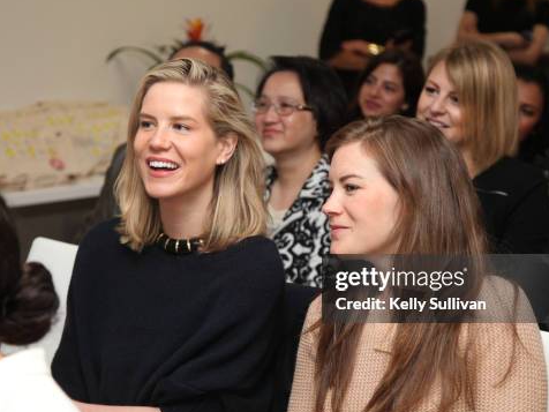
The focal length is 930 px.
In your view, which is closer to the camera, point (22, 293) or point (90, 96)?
point (22, 293)

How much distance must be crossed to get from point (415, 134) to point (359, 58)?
3265mm

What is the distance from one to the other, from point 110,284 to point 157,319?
0.56ft

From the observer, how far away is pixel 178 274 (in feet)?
6.88

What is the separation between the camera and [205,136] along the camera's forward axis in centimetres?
216

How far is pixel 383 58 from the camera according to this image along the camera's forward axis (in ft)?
12.5

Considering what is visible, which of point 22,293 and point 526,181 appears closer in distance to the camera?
point 22,293

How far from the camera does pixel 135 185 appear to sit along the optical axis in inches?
88.9

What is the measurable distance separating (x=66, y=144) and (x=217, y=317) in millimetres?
2724

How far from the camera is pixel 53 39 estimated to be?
4.75m

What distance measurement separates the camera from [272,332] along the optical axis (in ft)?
6.78

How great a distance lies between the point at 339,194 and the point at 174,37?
361 cm

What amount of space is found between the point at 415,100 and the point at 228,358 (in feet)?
6.75

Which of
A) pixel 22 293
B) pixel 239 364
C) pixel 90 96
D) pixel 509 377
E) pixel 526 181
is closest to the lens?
pixel 22 293

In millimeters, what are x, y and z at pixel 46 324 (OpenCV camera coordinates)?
(-341, 178, 1390)

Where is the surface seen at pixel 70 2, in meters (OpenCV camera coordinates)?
(-1.05, -1.04, 4.79)

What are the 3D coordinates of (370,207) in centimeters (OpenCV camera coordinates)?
(19, 0, 182)

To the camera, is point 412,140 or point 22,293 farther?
point 412,140

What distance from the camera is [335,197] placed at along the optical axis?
1861mm

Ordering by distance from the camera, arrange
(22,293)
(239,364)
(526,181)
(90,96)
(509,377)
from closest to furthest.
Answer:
(22,293) → (509,377) → (239,364) → (526,181) → (90,96)

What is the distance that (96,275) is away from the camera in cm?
219

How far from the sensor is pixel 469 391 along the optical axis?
1686 millimetres

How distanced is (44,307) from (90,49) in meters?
3.74
